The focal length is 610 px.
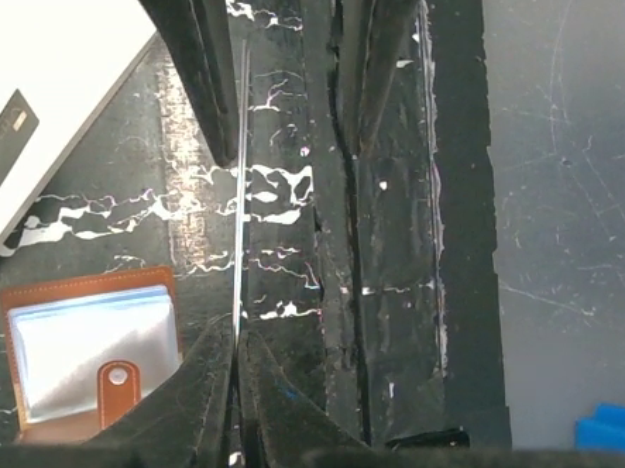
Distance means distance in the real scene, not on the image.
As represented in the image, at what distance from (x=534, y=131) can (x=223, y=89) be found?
1.436 feet

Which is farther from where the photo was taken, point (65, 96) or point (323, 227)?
point (323, 227)

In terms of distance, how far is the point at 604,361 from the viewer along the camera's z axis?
1.766 feet

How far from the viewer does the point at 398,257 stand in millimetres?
459

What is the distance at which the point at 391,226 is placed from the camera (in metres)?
0.458

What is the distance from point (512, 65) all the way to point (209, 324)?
31.2cm

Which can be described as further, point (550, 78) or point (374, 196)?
point (550, 78)

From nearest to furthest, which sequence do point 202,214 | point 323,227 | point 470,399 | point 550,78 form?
point 202,214 → point 323,227 → point 470,399 → point 550,78

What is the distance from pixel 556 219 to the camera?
519 mm

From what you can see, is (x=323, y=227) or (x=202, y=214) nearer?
(x=202, y=214)

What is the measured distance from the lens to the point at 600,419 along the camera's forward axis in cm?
51.7

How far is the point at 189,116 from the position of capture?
0.393m

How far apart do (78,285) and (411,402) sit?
10.13 inches

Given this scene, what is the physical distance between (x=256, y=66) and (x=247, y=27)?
2.6 centimetres

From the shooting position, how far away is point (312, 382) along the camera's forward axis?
42.6 cm

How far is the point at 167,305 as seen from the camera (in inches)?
14.47

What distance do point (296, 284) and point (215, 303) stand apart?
6.0 cm

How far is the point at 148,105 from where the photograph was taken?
38.3 cm

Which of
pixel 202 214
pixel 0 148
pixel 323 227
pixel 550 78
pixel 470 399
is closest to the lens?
pixel 0 148

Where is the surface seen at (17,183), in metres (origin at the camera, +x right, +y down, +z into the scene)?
(-0.175, -0.030, 0.346)

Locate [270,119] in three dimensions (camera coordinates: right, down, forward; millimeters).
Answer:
(-30, -77, 417)

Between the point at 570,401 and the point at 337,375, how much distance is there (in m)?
0.216

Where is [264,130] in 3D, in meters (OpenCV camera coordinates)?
(-0.033, -0.069, 0.415)
